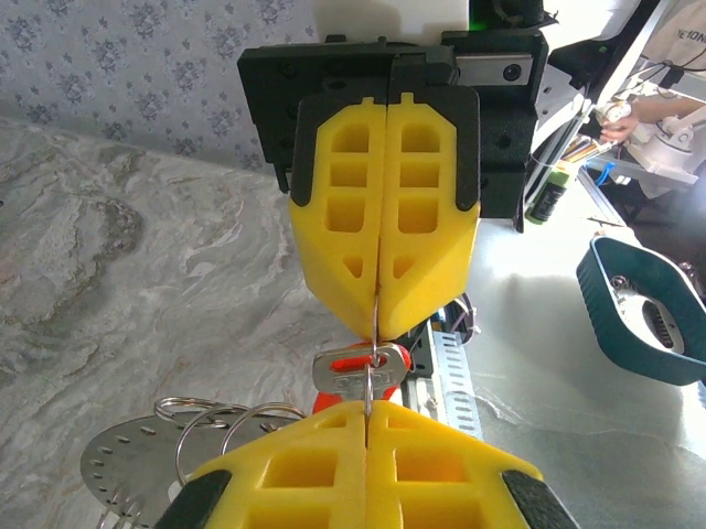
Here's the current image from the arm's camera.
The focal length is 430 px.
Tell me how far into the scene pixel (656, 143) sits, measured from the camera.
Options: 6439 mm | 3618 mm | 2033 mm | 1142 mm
1142 mm
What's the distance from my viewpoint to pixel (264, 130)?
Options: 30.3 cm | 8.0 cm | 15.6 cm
15.6 cm
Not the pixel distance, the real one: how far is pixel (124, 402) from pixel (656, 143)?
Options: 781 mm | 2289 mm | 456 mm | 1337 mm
1337 mm
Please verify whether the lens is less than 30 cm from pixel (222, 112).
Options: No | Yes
No
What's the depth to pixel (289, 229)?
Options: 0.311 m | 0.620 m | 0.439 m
0.620 m
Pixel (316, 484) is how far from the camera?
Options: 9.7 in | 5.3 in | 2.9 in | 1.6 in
2.9 in
